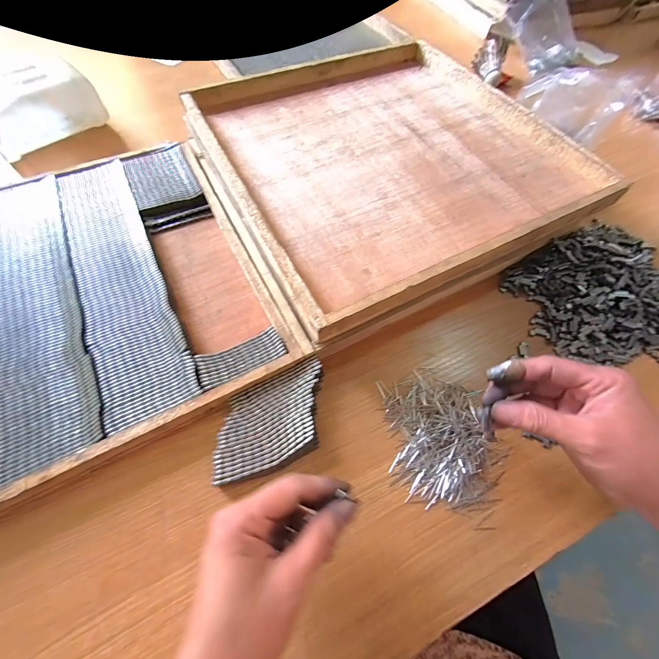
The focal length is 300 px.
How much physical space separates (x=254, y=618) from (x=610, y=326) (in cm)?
41.6

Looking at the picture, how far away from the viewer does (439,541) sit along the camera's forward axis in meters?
0.24

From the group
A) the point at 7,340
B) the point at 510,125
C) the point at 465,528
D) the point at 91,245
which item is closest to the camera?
the point at 465,528

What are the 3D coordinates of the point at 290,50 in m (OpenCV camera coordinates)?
(-0.079, -0.561, 0.597)

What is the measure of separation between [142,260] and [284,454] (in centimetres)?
26.5

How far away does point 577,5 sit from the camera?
31.08 inches

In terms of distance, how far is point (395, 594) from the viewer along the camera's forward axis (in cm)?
22.3

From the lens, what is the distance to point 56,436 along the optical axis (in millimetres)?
247

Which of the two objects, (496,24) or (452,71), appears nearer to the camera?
(452,71)

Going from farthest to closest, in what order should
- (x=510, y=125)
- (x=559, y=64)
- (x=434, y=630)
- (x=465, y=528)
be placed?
(x=559, y=64), (x=510, y=125), (x=465, y=528), (x=434, y=630)

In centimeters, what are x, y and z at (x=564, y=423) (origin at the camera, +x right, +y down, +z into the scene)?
(15.6, 6.2, 19.6)

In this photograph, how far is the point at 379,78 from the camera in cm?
46.6

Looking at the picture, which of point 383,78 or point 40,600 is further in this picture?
point 383,78

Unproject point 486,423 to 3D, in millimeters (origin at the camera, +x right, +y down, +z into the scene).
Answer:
(116, 69, 220)

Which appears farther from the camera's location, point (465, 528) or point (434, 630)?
point (465, 528)

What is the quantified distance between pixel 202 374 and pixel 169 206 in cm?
24.8

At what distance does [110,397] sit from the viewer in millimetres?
264

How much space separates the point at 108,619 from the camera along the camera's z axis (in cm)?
21.5

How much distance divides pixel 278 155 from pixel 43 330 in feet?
1.04

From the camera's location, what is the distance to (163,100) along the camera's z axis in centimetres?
54.2

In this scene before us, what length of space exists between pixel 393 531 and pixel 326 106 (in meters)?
0.52

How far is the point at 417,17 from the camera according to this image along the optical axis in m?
0.83

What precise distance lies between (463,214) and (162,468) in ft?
1.28
